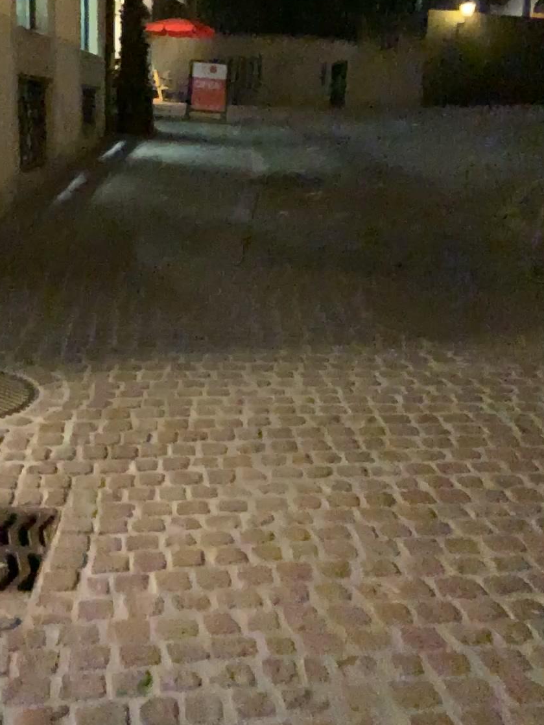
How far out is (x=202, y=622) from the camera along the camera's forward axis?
2432 mm

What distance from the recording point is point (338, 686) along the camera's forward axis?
86.7 inches

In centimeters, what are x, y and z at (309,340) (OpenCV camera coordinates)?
(17, -10, 458)

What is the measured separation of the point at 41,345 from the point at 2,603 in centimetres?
206

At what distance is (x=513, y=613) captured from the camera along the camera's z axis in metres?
2.50

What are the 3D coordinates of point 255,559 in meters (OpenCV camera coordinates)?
(-0.04, 0.51, 2.74)

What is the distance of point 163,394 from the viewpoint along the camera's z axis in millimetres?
3936

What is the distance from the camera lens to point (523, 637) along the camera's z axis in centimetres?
240

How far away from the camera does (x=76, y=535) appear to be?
2.86 m

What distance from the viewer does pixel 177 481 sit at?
10.6 feet

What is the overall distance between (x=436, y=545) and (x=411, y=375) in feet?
4.75

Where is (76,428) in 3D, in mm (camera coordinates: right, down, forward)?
(-683, 229, 3609)

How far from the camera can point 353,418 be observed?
3.74m

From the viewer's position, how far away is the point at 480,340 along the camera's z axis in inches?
183
